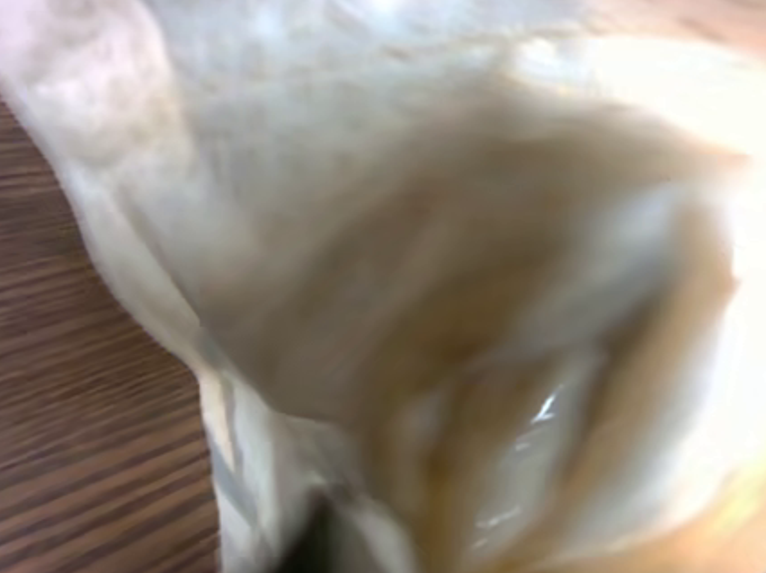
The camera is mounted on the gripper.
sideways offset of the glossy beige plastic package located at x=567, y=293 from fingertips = Right 0.041 m.
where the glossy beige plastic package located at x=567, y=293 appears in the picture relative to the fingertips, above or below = Above.
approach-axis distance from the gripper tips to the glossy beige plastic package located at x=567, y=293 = 0.085 m.
